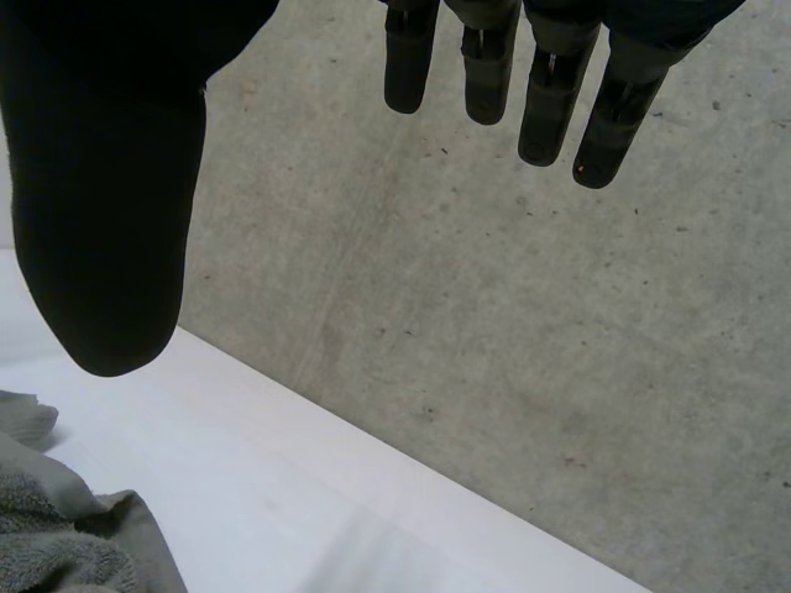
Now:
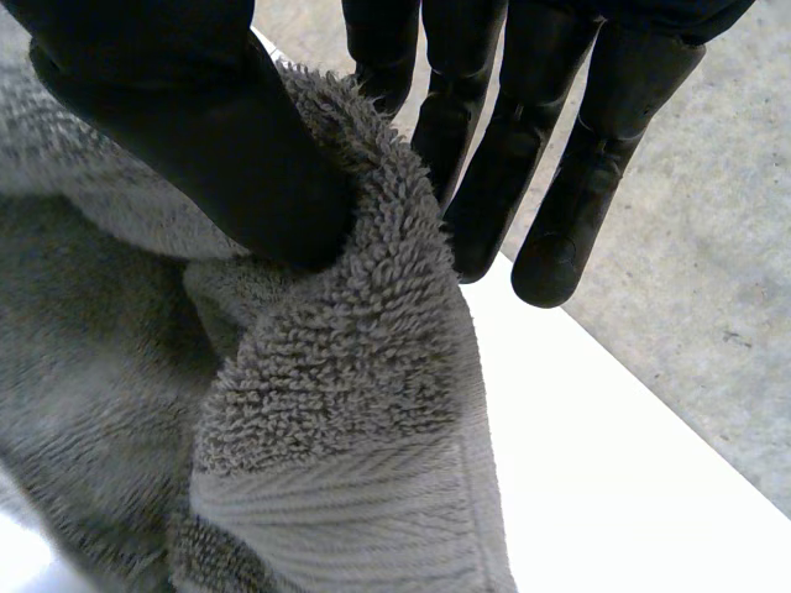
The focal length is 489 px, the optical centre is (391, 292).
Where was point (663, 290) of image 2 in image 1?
[510, 439]
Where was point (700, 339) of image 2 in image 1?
[549, 470]
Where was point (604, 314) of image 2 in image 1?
[475, 469]
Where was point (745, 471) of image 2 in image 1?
[621, 568]
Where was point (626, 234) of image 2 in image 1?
[469, 402]
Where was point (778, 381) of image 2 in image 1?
[612, 487]
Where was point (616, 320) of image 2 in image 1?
[485, 472]
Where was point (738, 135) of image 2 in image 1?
[517, 316]
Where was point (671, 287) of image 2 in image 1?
[515, 435]
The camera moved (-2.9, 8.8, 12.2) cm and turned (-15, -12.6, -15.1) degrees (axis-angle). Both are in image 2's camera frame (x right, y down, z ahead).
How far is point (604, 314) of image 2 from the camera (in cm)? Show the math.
Match in image 1: (475, 469)
Lens distortion: small
With the camera's turn undone = (475, 469) rotated by (15, 12.6, 15.1) degrees = (549, 370)
Shift in y = 370 - 314 = 56 px
Pixels from centre = 370 - 292 = 78 px
Depth = (focal length * move down - pixels from centre * move ahead) / shift = (489 * 8.8 - 78 * 12.2) / 56 = (4303.2 - 951.6) / 56 = 3351.6 / 56 = 59.9 cm
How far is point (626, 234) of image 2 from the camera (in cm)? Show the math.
Match in image 1: (469, 402)
Lens distortion: small
With the camera's turn undone = (469, 402) rotated by (15, 12.6, 15.1) degrees = (564, 307)
Shift in y = 307 - 234 = 73 px
Pixels from centre = 307 - 292 = 15 px
Depth = (focal length * move down - pixels from centre * move ahead) / shift = (489 * 8.8 - 15 * 12.2) / 73 = (4303.2 - 183) / 73 = 4120.2 / 73 = 56.4 cm
